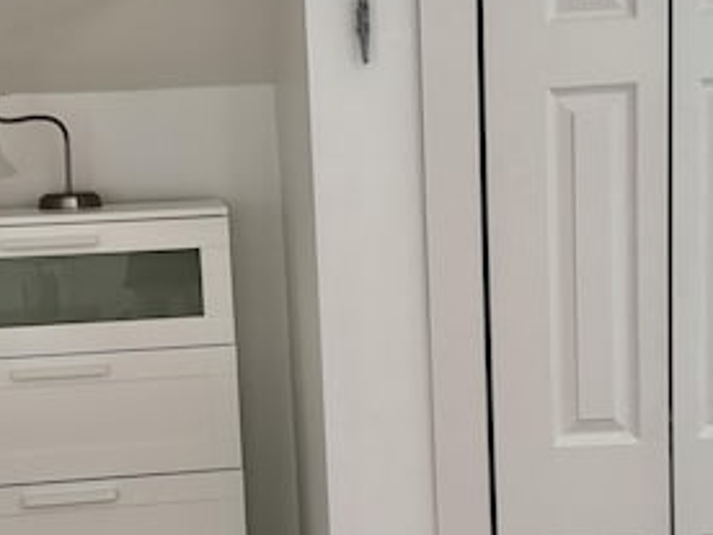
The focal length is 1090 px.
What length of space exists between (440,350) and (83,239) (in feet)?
3.13

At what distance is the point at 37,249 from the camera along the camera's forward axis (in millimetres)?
2362

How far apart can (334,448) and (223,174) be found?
1.14m

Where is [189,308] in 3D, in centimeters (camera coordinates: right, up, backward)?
(-37, -9, -243)

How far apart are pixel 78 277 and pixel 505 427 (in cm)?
107

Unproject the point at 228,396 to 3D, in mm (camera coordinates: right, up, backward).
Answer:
(-288, -291, -2446)

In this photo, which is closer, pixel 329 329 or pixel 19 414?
pixel 329 329

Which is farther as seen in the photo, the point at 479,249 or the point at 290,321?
the point at 290,321

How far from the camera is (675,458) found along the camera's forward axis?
1.84 metres

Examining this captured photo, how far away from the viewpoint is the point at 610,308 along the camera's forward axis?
1.81 meters

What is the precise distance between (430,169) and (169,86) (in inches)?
45.8

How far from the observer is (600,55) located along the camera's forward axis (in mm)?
1759

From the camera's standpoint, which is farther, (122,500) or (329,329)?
(122,500)

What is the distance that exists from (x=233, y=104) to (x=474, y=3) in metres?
1.14

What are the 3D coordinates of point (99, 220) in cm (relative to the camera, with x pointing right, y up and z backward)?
(-56, 10, -237)

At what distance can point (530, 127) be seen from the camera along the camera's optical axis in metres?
1.77

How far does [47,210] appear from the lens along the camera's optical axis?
2.50m

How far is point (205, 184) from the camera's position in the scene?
2772mm

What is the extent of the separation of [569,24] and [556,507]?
2.62 feet

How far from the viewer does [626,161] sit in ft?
5.88

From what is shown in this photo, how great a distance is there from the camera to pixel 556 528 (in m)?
1.85
